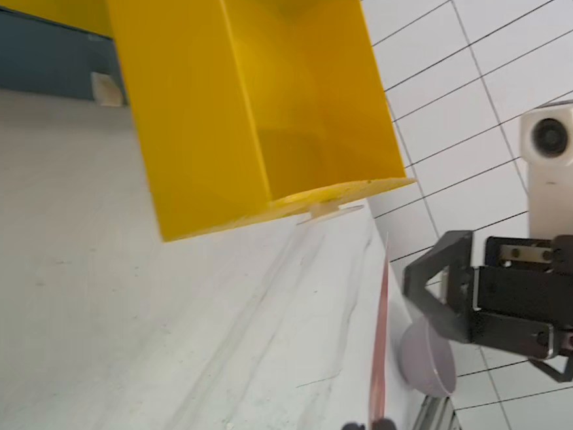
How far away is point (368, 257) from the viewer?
72.6 cm

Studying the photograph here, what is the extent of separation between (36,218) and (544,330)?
318 millimetres

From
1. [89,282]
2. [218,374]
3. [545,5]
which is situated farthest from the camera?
[545,5]

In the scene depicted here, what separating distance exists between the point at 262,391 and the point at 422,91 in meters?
0.53

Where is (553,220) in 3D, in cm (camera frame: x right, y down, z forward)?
(16.4, 0.4, 24.7)

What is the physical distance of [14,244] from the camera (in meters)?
0.29

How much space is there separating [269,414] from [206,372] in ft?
0.27

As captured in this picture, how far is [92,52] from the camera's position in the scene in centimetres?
30.3

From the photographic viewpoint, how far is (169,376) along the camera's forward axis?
349 mm

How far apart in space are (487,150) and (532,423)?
0.44 metres

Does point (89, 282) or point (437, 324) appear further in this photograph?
point (89, 282)

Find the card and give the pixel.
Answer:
(379, 339)

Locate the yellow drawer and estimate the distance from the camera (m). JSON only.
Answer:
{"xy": [186, 66], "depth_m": 0.181}

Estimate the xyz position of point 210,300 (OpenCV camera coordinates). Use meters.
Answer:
(-0.062, 0.069, 0.408)

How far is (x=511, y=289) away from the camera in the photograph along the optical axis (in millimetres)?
259

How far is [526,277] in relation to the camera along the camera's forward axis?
0.827 ft

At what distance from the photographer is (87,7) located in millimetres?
263

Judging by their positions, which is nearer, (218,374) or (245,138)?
(245,138)

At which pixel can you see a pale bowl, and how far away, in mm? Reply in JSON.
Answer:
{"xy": [427, 359], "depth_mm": 620}

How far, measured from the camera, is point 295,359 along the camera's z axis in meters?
0.48
